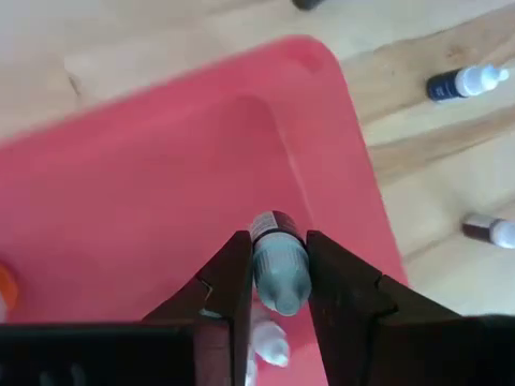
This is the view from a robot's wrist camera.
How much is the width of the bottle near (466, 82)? Roughly 0.7in
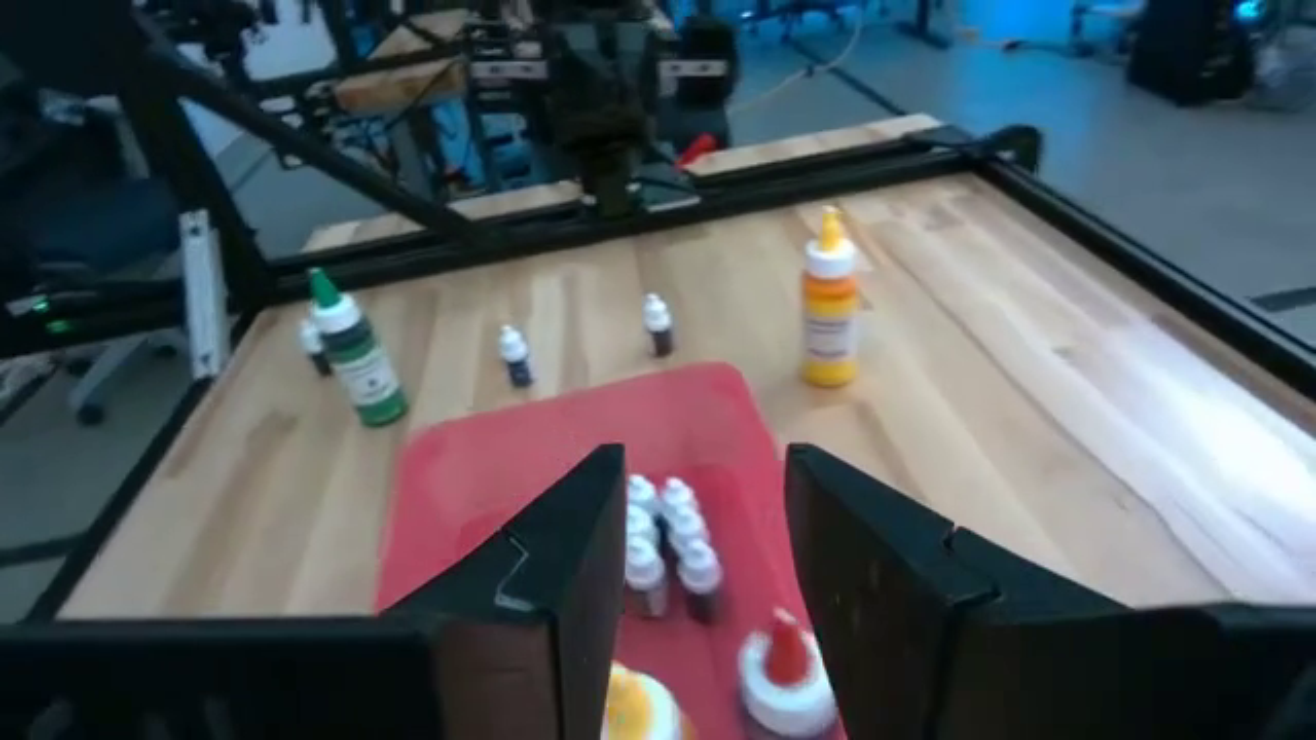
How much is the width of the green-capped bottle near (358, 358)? Roughly 1.3in
